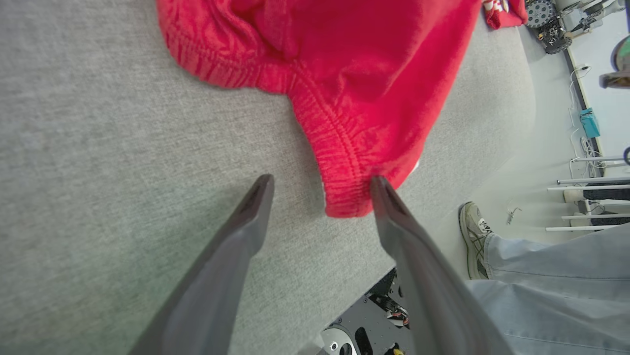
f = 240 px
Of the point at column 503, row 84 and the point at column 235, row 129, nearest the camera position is the point at column 235, row 129.
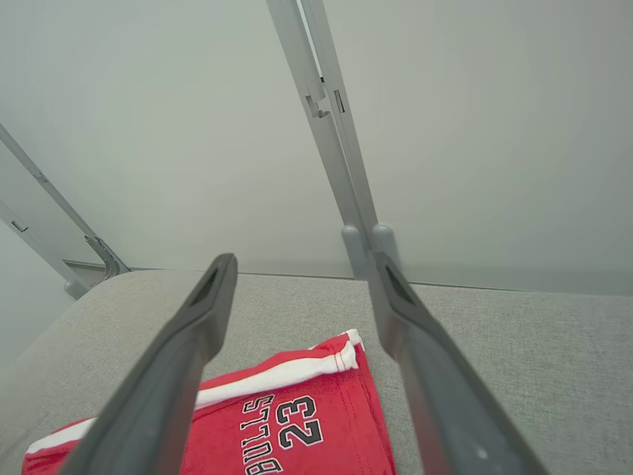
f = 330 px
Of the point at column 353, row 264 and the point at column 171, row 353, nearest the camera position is the point at column 171, row 353.
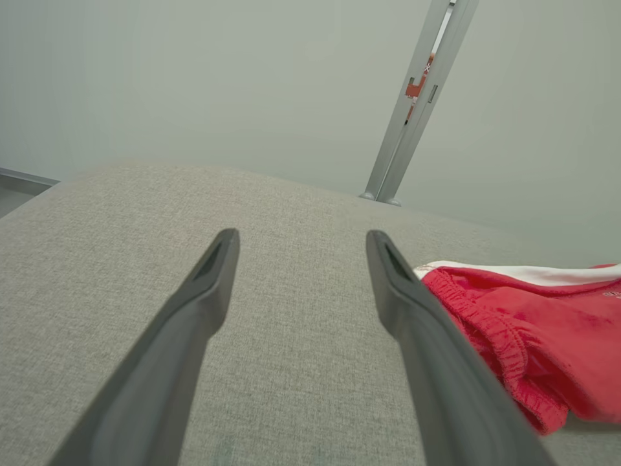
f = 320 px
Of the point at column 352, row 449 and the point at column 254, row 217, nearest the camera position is the point at column 352, row 449.
